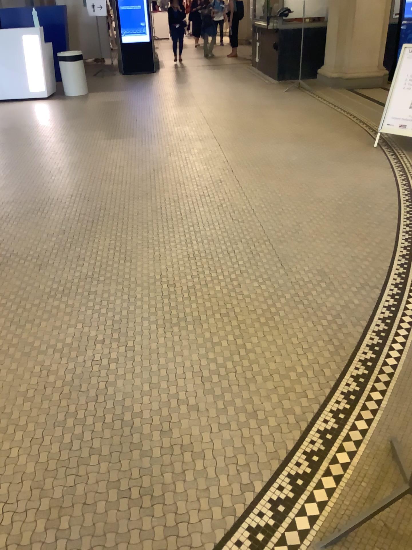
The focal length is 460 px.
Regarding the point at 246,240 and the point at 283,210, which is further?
the point at 283,210

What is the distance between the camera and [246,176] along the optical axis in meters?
4.40

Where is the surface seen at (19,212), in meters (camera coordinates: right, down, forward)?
(-1.57, -0.47, 3.84)

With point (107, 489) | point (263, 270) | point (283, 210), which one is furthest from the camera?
point (283, 210)

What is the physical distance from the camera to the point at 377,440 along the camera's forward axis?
1756mm

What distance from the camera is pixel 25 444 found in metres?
1.80

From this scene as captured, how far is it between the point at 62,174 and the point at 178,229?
6.09ft

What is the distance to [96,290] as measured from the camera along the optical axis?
2.76m

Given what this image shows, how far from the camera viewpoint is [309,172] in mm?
4449

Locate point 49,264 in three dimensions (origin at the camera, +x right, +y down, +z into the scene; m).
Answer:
(-1.05, -0.03, 3.06)

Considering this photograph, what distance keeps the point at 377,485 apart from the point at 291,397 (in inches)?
19.7

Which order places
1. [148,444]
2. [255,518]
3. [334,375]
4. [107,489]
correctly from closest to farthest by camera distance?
1. [255,518]
2. [107,489]
3. [148,444]
4. [334,375]

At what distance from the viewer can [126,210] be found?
380 cm

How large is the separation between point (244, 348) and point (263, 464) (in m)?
0.66

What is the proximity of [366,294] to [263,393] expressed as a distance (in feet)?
3.31

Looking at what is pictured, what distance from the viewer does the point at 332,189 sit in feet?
13.3

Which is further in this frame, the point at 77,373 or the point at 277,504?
the point at 77,373

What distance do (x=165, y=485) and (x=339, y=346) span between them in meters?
1.09

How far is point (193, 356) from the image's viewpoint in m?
2.22

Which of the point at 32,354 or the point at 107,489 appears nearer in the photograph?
the point at 107,489

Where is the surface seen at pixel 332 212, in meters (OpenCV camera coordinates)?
(1.01, -0.45, 3.61)

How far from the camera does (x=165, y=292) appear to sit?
8.91 feet

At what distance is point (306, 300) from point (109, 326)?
1.11 m
